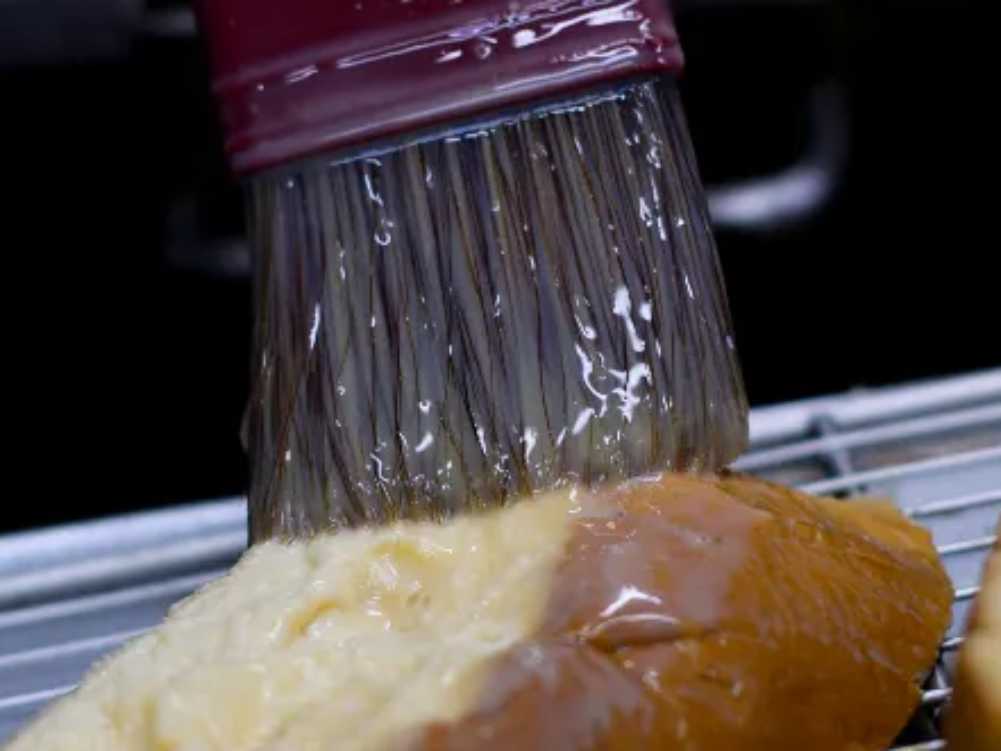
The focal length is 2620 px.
* **farthest of the point at (191, 368) and the point at (418, 123):** The point at (191, 368)
* **camera-to-brush bristle distance:** 10.4 inches
* **depth reading for the point at (194, 697):** 9.9 inches
* **camera-to-point at (362, 123) distance:** 10.2 inches
* **distance between the point at (362, 123) and the brush bristle at (486, 318):** 0.9 inches
* **3D dist the point at (191, 368) to the point at (194, 697):** 4.7 inches
